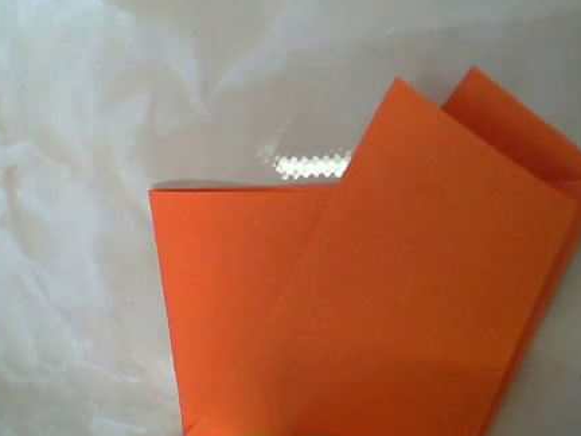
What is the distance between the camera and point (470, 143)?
6.4 cm
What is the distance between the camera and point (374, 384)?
7.7 cm
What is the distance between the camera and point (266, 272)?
8.6 cm
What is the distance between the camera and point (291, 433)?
8.8 cm
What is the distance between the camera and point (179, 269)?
9.7 cm
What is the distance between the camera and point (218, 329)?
9.5 cm
